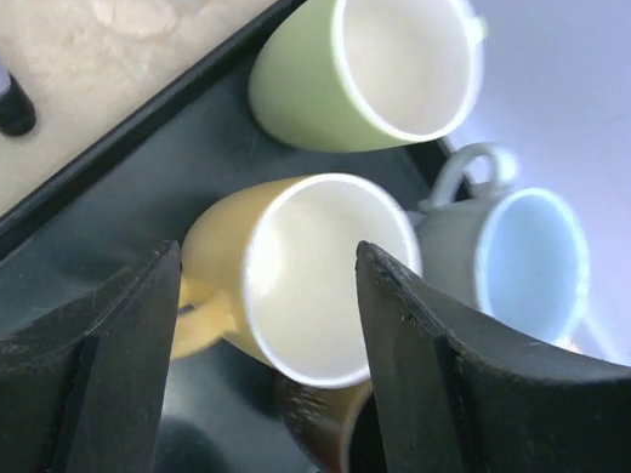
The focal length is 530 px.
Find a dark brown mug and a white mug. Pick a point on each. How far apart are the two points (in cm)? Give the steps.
Dark brown mug: pixel (331, 423), depth ≈ 23.1 cm
White mug: pixel (478, 248), depth ≈ 24.9 cm
Offset in the image plane ≈ 10.4 cm
Depth offset = 24.9 - 23.1 = 1.8 cm
Distance = sqrt(offset in the image plane^2 + depth offset^2) = sqrt(10.4^2 + 1.8^2) = 10.6 cm
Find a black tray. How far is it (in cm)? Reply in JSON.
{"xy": [188, 152], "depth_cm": 28.1}
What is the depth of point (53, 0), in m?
0.25
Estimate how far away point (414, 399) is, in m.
0.09
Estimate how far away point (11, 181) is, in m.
0.24
